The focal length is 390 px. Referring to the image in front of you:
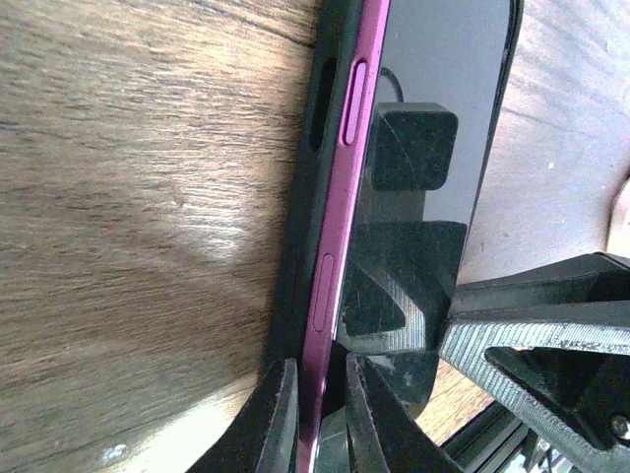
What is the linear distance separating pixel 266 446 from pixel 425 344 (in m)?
0.089

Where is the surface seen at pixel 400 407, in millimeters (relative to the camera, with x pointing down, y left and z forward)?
(29, -14, 66)

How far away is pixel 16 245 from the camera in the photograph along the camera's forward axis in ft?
0.197

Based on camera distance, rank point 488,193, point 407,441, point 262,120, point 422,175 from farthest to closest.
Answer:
point 488,193 → point 422,175 → point 262,120 → point 407,441

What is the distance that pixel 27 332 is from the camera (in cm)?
6.4

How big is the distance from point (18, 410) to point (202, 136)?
5.9 cm

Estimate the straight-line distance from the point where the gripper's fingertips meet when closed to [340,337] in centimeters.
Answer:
1.1

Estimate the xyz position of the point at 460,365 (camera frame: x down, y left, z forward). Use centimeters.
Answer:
(4.3, -4.9, 13.2)

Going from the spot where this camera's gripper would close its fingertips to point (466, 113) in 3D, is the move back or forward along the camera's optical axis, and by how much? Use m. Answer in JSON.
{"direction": "forward", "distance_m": 0.018}

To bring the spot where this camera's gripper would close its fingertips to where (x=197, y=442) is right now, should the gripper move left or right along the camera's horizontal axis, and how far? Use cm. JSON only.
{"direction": "left", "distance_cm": 3.1}

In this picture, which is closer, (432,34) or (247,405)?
(247,405)

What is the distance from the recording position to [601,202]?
1.008 ft

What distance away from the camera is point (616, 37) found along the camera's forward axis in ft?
0.718

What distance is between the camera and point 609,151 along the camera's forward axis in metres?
0.279

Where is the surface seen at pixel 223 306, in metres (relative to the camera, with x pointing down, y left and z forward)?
(0.016, 0.022, 0.090)

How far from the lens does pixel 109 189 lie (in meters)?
0.067

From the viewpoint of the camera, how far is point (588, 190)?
0.887 ft

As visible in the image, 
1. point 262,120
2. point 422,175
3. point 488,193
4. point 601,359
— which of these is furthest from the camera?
point 488,193

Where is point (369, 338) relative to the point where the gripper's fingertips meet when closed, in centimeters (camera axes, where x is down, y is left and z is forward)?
(-0.7, -1.4, 1.3)

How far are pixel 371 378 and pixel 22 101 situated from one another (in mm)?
76

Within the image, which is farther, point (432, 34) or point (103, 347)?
point (432, 34)

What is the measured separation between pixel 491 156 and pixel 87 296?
15.0 cm

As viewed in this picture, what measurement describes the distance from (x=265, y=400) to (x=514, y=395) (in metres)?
0.100

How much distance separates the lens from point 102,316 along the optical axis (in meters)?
0.072

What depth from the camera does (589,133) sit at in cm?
23.6

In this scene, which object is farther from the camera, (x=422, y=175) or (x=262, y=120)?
(x=422, y=175)

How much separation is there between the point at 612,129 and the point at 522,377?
0.220 meters
